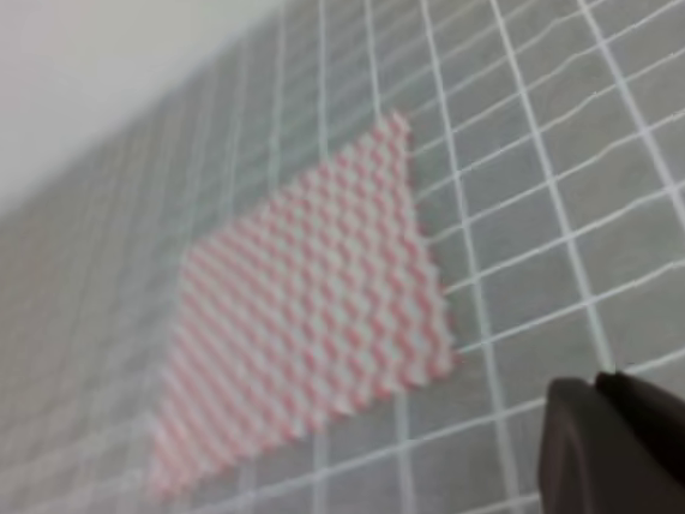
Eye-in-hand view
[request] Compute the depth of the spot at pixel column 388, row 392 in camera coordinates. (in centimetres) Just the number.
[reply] 35.3
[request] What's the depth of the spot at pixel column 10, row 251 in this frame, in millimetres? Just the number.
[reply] 792
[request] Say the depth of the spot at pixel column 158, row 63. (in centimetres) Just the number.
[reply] 75.3
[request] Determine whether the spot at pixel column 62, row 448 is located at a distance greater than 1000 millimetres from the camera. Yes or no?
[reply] No.
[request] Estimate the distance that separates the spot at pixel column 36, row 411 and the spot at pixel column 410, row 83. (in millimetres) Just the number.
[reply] 367
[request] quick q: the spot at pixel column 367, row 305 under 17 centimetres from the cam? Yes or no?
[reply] No.
